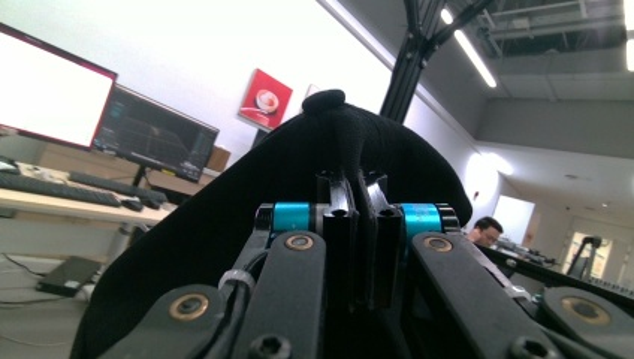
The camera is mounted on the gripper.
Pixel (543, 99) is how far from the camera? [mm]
The distance between the lens and pixel (543, 99) is 5334 millimetres.
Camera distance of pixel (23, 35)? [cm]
Measured from the camera, pixel (23, 35) is 118.3 centimetres away.
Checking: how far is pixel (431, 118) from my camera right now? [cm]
The depth of pixel (431, 118) is 490.1 centimetres.
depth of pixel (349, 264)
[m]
The z-distance from the camera to pixel (349, 264) is 0.085 metres.
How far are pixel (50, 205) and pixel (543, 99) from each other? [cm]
The actual distance between pixel (50, 205) and pixel (543, 99) is close to 645.3 centimetres.
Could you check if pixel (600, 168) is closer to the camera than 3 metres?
No
